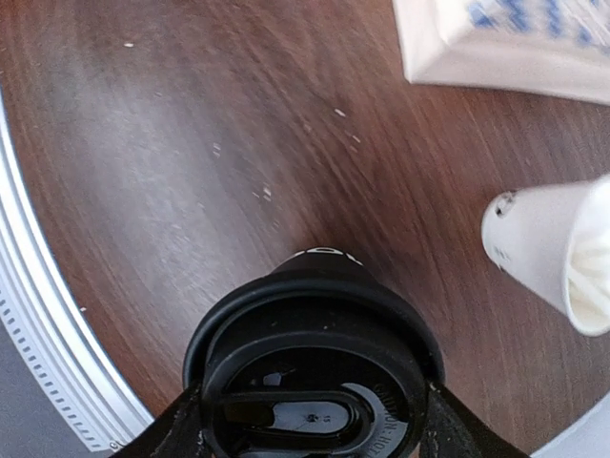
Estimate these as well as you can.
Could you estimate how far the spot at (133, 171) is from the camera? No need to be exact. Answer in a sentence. The z-distance from the camera to the spot at (133, 171) is 9 inches.
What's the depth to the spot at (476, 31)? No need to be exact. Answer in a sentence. From the look of it, the spot at (476, 31) is 5 inches from the camera.
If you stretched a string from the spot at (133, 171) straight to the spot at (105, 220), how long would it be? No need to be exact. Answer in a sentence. A straight line from the spot at (133, 171) to the spot at (105, 220) would be 2 inches long.
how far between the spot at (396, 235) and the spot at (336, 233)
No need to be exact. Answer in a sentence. The distance of the spot at (396, 235) from the spot at (336, 233) is about 2 inches.
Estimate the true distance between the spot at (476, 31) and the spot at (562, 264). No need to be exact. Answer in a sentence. The 3D distance between the spot at (476, 31) and the spot at (562, 264) comes to 5 inches.
